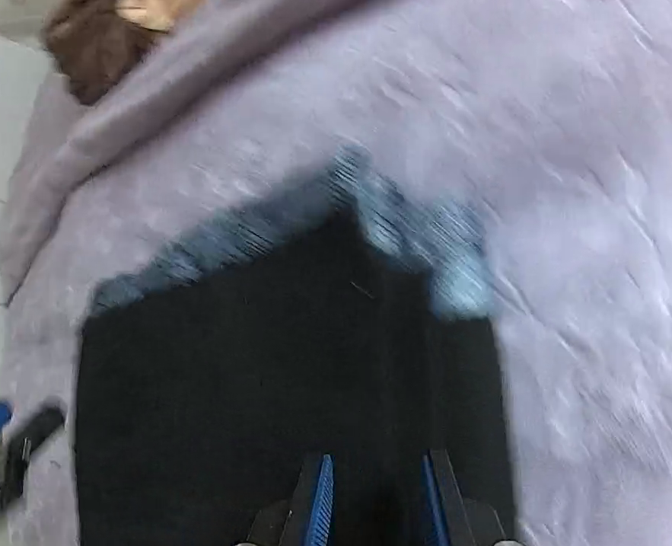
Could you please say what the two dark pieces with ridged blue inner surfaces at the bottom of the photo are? They are the fingers of the gripper.
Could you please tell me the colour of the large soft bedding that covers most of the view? It is a pale lavender or greyish-purple colour.
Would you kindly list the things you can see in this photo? I can see a black piece of fabric with a bluish trim, a pale purple blanket, a brown item in the top left corner, a dark object with a bit of blue at the left edge, and the gripper's two fingers.
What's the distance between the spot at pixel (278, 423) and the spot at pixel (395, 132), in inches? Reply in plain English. The distance is about 6.5 inches.
